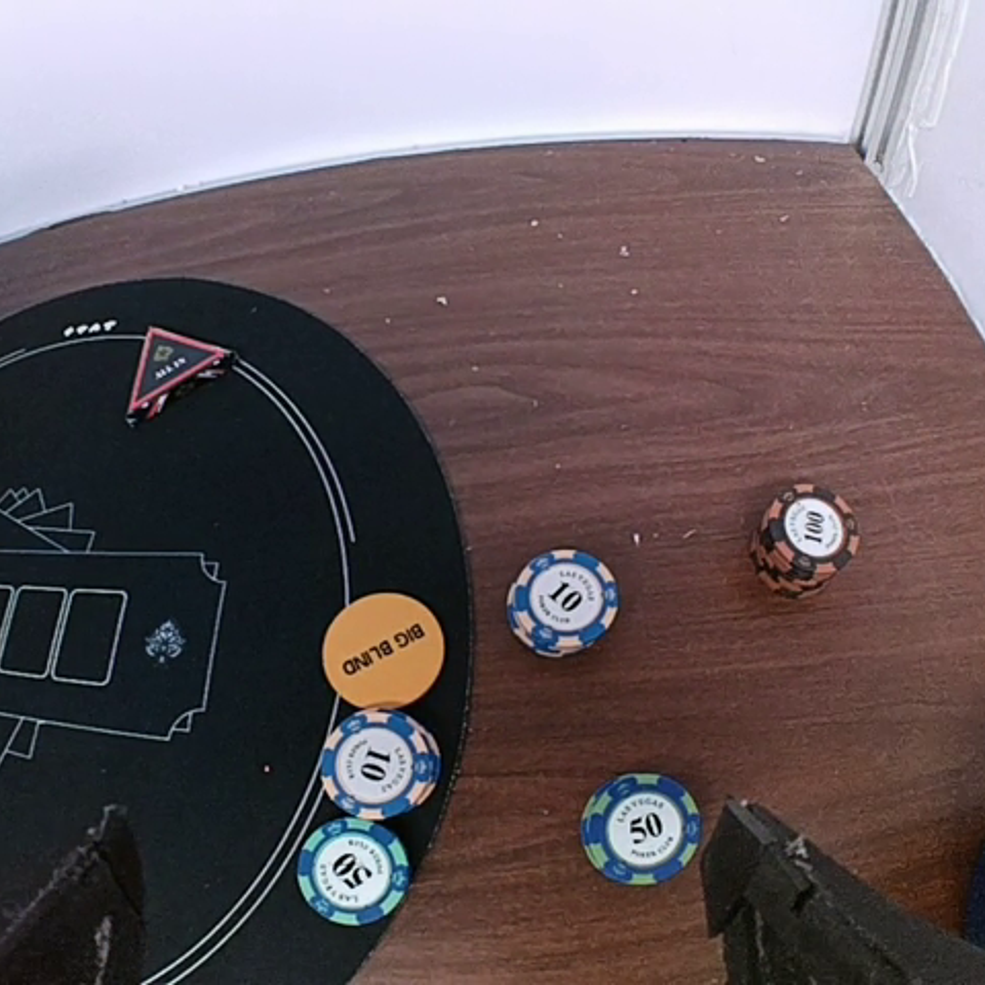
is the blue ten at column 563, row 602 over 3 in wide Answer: no
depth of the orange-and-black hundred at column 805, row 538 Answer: Roughly 244 mm.
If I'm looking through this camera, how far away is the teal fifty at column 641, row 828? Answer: The depth is 212 mm.
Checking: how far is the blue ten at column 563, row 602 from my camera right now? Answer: Depth: 257 mm.
